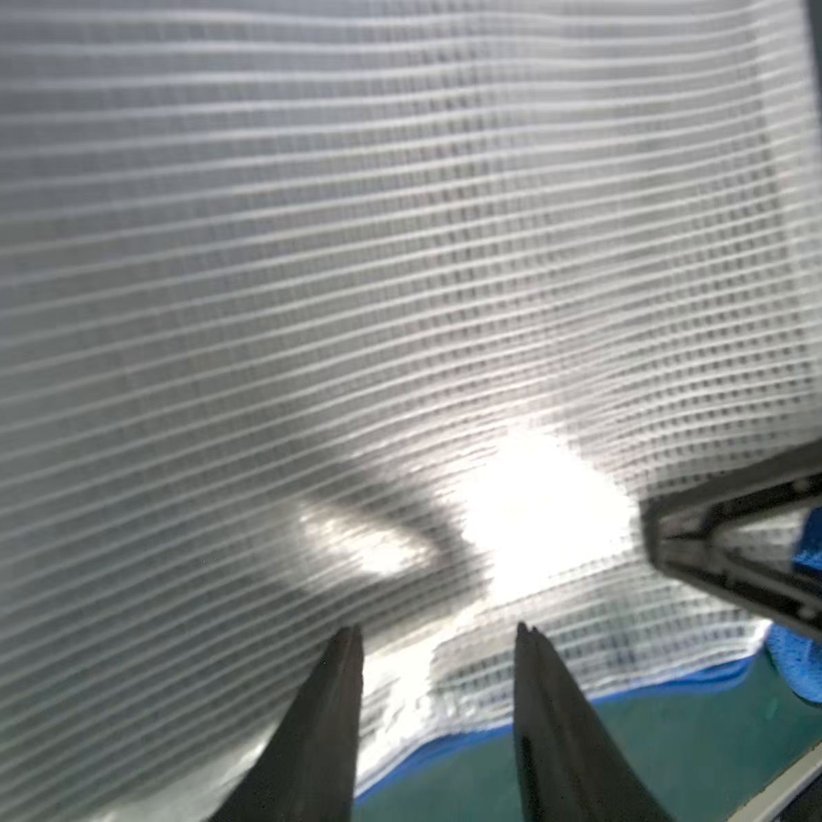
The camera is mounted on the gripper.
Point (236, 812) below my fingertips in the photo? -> yes
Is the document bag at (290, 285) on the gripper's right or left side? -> left
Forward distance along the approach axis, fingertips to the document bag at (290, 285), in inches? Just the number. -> 0.5
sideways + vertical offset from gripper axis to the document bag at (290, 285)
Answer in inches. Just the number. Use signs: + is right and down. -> (-1.0, -2.8)
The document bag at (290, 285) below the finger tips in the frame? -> no
